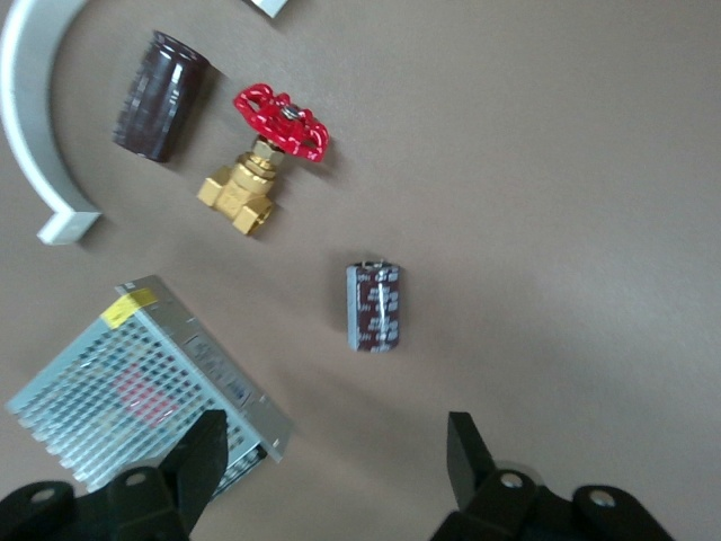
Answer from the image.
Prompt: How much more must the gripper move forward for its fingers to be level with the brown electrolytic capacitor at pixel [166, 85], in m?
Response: I'd say 0.076 m.

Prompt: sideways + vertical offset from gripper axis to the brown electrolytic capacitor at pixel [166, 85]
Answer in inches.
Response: Go 3.7 in to the left and 6.1 in up.

